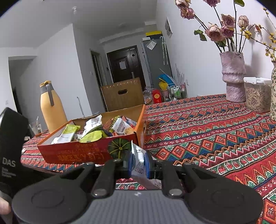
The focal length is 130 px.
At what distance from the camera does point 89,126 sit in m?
0.308

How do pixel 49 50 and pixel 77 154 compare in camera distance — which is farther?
pixel 49 50

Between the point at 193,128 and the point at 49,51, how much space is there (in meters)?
3.658

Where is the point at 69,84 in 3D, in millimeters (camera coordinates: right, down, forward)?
(-1657, -940, 2637)

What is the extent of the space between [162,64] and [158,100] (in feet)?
4.536

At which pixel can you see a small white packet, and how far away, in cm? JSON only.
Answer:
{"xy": [138, 155], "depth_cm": 12.7}

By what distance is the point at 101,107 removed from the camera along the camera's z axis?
3.541 m

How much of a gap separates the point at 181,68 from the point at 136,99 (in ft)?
3.881

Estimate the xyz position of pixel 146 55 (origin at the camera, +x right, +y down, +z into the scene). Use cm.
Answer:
(19.0, -163.6, 272.6)

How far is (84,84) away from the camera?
8.728 ft

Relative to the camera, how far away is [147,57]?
274.7 cm

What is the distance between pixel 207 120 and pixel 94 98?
312.6 centimetres

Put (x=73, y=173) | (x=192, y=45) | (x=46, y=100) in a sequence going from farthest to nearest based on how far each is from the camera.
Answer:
(x=192, y=45) > (x=46, y=100) > (x=73, y=173)

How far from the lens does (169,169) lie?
0.082m

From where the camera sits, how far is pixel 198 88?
1321 mm

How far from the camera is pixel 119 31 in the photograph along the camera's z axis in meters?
3.569

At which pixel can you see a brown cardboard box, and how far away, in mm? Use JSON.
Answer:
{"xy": [122, 93], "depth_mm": 1245}

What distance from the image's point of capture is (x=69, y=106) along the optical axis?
9.312ft

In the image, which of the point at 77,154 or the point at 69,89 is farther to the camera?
the point at 69,89
